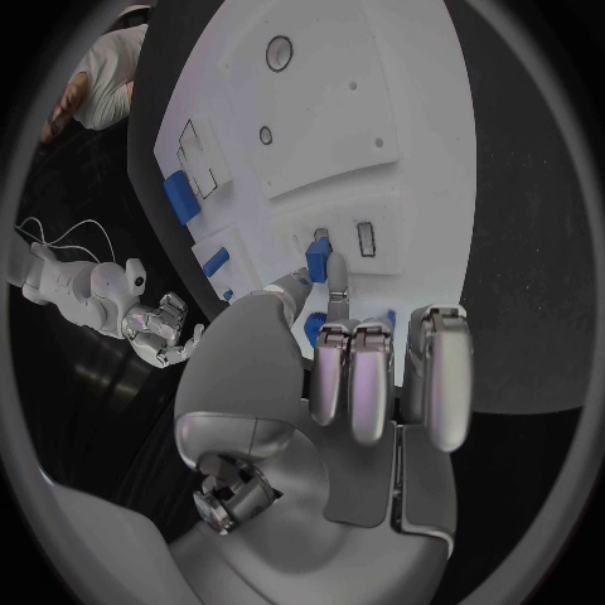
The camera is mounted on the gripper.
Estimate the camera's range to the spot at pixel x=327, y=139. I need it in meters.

0.089m

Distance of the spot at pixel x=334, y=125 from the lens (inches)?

3.2in

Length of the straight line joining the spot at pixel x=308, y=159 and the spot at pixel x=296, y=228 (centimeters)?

5.0cm

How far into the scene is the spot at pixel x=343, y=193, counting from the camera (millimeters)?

113mm

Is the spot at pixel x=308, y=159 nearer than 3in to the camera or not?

nope

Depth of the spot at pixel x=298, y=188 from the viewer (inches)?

5.0in

